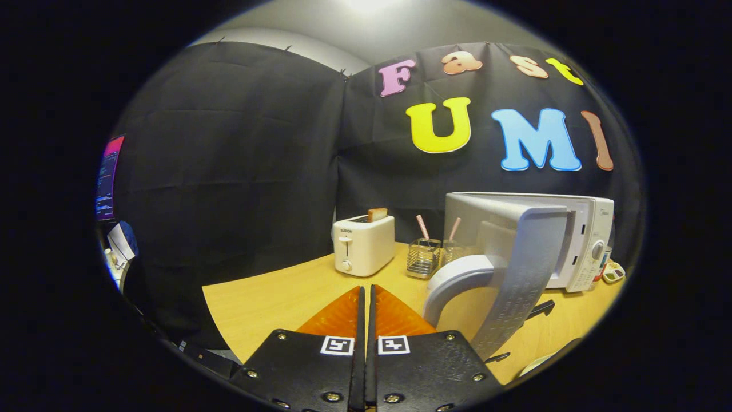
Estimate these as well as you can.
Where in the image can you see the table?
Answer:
(269, 297)
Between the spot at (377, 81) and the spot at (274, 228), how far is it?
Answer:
Around 1105 mm, point to point.
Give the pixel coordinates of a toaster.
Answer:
(363, 245)
